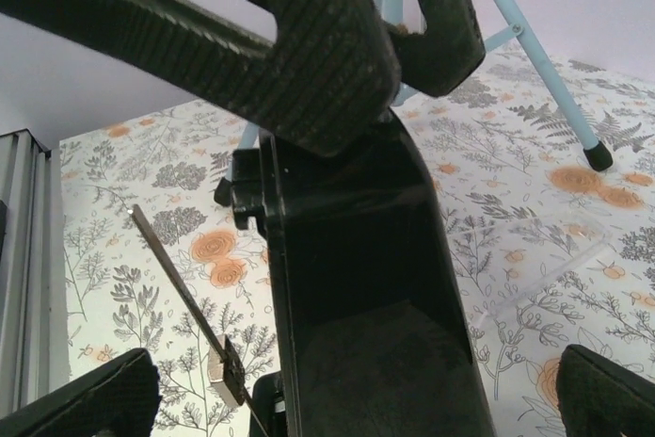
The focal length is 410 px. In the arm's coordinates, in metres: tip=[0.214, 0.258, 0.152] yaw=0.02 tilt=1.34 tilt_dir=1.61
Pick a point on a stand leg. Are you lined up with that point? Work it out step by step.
Stand leg: at (598, 154)
Going straight down, the gripper lands at: (359, 373)
Gap right in the image ≈ 0.214 m
Gap up in the image ≈ 0.290 m
Image right, in the arm's axes = (cos(yaw), sin(yaw)) = (cos(0.02), sin(0.02)) = (1.000, 0.020)
Image up, in the arm's axes = (-sin(yaw), cos(yaw)) = (-0.020, 1.000)
Move = gap right × image right + gap up × image up = 0.214 × (1.000, 0.020) + 0.290 × (-0.020, 1.000) = (0.208, 0.294) m
Target = tip + move = (0.214, 0.258) + (0.208, 0.294) = (0.422, 0.552) m
Length of the move = √(0.208² + 0.294²) = 0.360 m
Lined up (within 0.02 m)? 0.360 ≥ 0.02, so no
